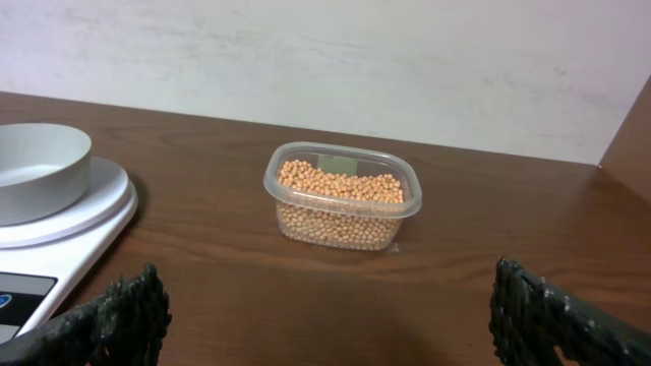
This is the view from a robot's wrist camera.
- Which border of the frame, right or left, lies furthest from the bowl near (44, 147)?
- Right
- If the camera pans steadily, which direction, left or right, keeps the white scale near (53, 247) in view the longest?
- Left
